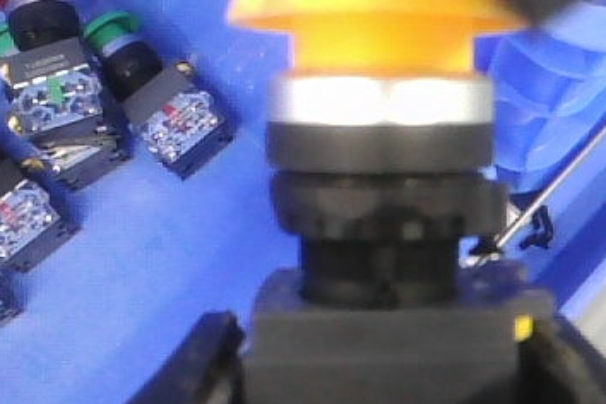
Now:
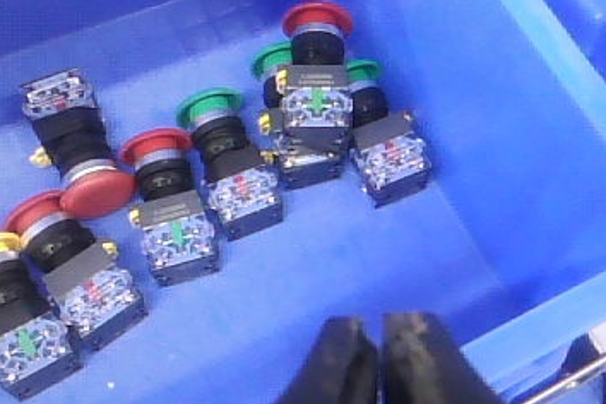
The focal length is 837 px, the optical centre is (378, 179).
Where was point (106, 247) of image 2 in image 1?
out of view
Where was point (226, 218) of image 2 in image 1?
[2, 257]
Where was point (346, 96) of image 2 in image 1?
[90, 75]
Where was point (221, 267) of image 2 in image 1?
[25, 306]
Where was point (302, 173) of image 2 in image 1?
[82, 170]
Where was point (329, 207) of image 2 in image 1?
[130, 196]
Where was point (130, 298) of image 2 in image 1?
out of view
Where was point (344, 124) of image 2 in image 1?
[98, 109]
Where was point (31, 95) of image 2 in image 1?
out of view
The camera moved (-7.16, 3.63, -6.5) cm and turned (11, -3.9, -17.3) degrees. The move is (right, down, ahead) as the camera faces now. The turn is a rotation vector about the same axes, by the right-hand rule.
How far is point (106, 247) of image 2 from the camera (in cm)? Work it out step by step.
Match in image 1: out of view, so can't triangulate
Depth by eye ≈ 42.1 cm
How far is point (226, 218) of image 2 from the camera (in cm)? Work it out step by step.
Match in image 1: (2, 257)
Lens distortion: small
Without the rotation = (2, 257) rotated by (-11, 3.9, 17.3) degrees = (30, 308)
Shift in x = 30 - 226 = -196 px
Pixels from centre = 30 - 378 = -348 px
Depth = (focal length · move right - pixels from centre · move ahead) / shift = (837 · (-7.16) - (-348) · (-6.5)) / (-196) = (-5992.92 - 2262) / (-196) = -8254.92 / (-196) = 42.1 cm
